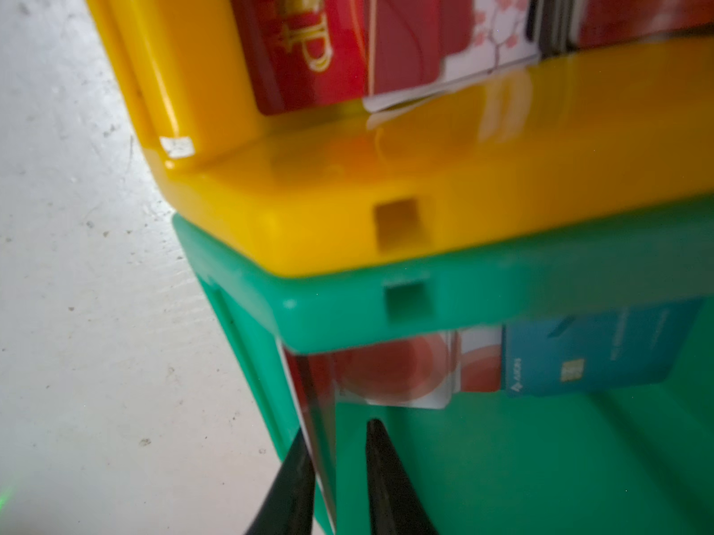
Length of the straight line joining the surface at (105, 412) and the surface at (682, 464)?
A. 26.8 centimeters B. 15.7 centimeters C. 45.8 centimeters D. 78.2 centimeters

A

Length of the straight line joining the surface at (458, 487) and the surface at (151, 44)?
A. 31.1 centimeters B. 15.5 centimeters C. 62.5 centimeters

B

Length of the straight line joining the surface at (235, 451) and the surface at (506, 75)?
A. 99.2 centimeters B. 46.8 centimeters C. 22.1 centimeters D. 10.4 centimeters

C

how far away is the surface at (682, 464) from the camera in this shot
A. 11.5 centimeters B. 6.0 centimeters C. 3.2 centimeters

A

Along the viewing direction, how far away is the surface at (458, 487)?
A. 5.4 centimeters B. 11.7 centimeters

B

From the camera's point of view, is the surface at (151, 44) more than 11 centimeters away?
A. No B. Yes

A

